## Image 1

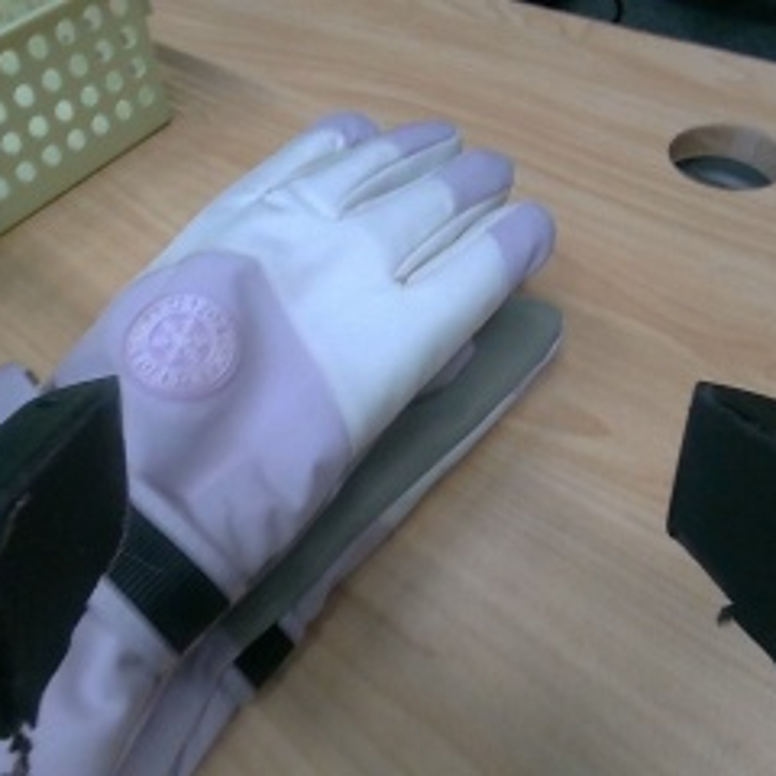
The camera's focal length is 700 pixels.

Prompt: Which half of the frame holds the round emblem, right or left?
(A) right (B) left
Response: (B) left

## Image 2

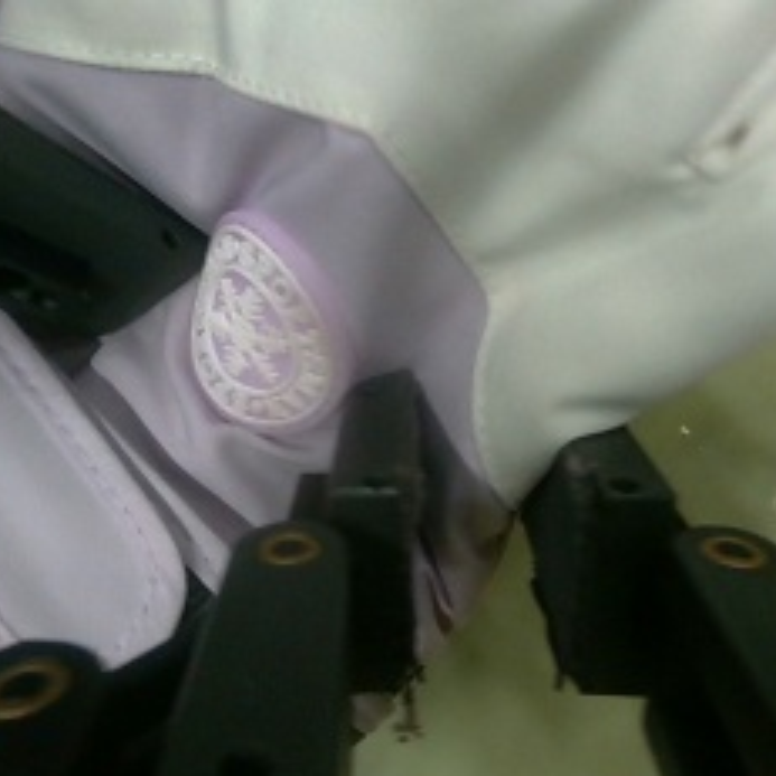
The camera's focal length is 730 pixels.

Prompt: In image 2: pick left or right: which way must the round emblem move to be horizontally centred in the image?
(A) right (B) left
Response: (A) right

